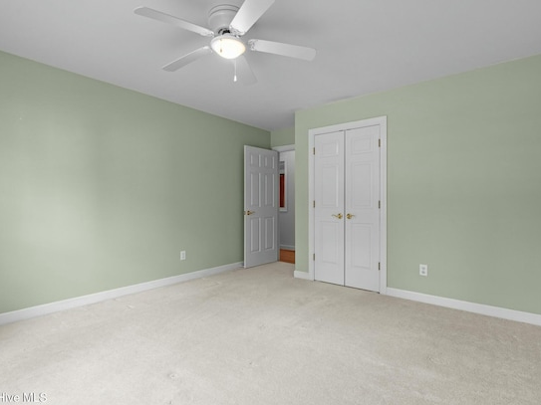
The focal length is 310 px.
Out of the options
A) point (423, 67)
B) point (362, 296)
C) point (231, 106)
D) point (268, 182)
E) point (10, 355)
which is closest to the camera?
point (10, 355)

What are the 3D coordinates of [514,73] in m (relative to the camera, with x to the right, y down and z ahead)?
(2.26, -1.20, 2.84)

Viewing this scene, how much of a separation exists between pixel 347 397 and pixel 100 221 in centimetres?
303

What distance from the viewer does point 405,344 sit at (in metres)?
2.35

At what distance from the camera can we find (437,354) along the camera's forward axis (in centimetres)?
220

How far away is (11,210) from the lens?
9.35 ft

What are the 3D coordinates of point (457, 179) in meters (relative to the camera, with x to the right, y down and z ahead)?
(1.92, -0.23, 3.15)

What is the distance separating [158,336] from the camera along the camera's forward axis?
8.26 feet

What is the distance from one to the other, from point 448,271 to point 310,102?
8.53 ft

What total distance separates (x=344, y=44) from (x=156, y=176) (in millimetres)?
2697

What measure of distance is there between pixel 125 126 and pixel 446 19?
132 inches

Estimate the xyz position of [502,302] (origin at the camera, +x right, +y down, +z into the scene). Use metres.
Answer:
(2.19, 0.94, 2.88)

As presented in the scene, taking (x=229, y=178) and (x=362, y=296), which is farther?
(x=229, y=178)

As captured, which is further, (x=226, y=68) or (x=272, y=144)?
(x=272, y=144)

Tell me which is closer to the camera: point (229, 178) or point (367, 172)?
point (367, 172)

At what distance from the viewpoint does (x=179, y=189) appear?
14.0 ft

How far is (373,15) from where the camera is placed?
2.20 m

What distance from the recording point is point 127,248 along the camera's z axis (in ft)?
12.2

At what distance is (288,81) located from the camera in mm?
3387

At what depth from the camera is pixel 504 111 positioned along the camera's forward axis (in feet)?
9.50

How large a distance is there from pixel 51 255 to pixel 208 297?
163 centimetres

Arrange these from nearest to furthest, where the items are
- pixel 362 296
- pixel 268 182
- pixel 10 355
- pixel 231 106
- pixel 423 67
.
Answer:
pixel 10 355, pixel 423 67, pixel 362 296, pixel 231 106, pixel 268 182

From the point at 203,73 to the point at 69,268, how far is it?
2434mm
